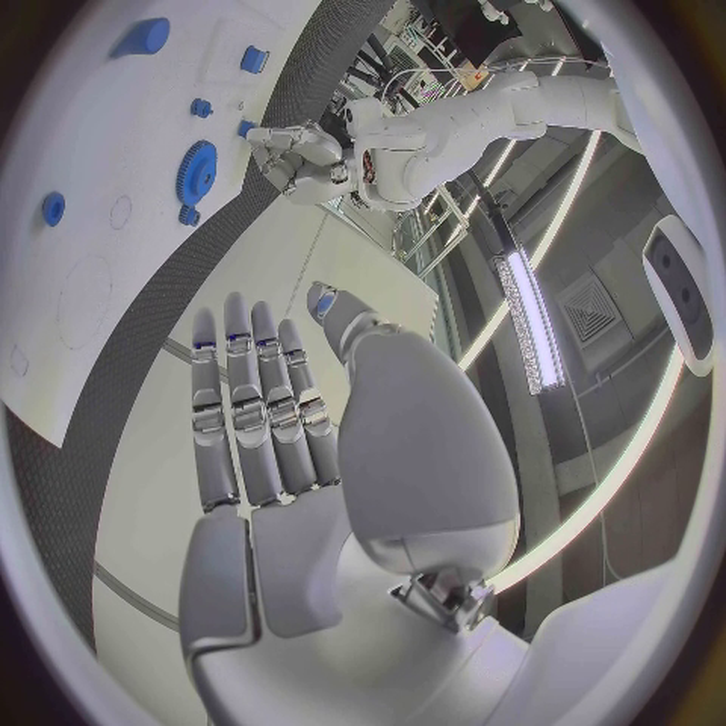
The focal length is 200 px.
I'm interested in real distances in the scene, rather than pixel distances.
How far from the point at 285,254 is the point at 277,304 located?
0.831 ft

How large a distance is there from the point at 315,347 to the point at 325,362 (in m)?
0.100

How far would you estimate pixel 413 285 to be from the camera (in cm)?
144.8

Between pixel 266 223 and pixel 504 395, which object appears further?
pixel 504 395

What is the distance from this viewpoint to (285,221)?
1.117 m

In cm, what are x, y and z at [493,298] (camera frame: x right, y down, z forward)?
(180.7, -68.1, 228.3)

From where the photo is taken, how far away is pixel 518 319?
1.727 ft

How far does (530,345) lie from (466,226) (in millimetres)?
1172

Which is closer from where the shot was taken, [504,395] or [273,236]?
[273,236]

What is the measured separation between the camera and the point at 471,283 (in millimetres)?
2640

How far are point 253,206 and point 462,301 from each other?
2988mm

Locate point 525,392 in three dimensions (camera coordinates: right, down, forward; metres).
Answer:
(1.921, 0.262, 1.850)

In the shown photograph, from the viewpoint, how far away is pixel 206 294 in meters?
0.987

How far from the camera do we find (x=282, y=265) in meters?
1.131

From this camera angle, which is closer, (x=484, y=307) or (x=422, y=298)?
(x=422, y=298)

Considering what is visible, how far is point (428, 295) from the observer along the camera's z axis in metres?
1.495

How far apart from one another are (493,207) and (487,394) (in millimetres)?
2162

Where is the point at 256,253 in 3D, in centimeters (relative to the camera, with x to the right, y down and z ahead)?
(-59.6, -52.9, 107.6)

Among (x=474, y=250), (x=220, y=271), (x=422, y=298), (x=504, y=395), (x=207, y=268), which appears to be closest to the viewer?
(x=207, y=268)

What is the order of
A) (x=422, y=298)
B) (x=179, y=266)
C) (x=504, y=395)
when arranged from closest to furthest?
(x=179, y=266)
(x=422, y=298)
(x=504, y=395)

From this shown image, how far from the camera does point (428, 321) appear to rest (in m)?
1.515

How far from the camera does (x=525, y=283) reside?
50.8 cm

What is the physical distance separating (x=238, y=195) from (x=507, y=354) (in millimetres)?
2750
